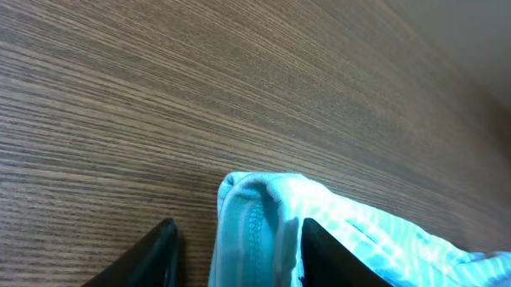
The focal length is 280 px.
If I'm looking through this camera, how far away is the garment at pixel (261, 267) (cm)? 10.1
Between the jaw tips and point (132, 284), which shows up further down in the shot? point (132, 284)
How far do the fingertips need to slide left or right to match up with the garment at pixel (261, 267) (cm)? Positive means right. 0.8
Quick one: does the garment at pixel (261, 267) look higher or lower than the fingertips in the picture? lower
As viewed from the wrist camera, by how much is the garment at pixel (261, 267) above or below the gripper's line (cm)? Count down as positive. 1.6
